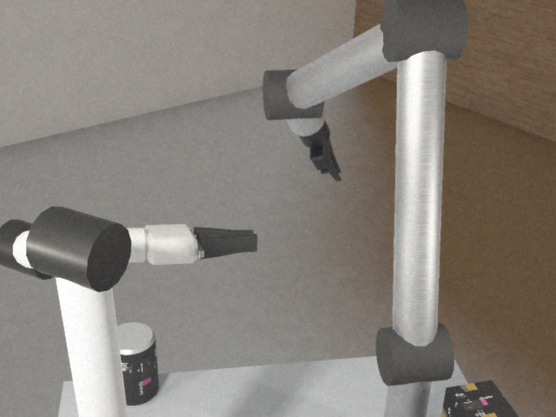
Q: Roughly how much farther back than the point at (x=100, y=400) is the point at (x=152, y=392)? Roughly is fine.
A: about 0.4 m
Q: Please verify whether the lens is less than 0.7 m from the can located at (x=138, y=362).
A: no
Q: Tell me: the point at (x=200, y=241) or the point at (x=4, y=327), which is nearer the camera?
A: the point at (x=200, y=241)
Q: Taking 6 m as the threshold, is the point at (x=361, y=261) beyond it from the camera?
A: no
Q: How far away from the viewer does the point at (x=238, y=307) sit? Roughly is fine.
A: about 2.6 m
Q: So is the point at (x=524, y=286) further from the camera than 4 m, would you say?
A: no
